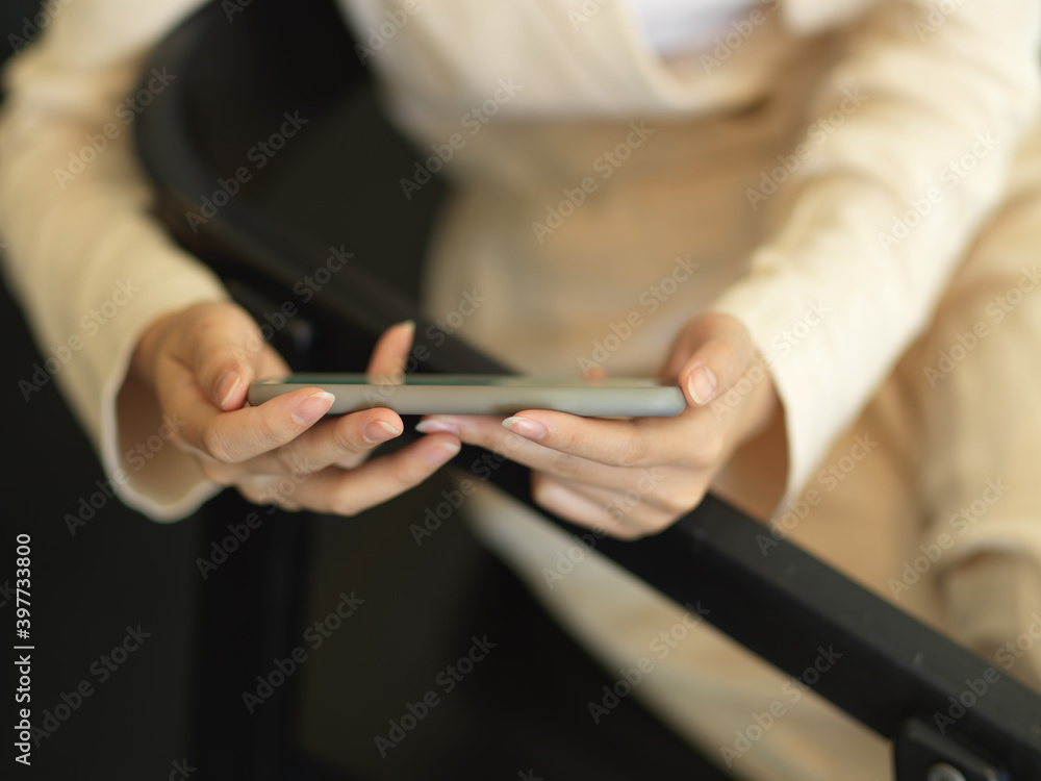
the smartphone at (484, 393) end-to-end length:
5.7 inches
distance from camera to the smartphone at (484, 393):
15.9 inches
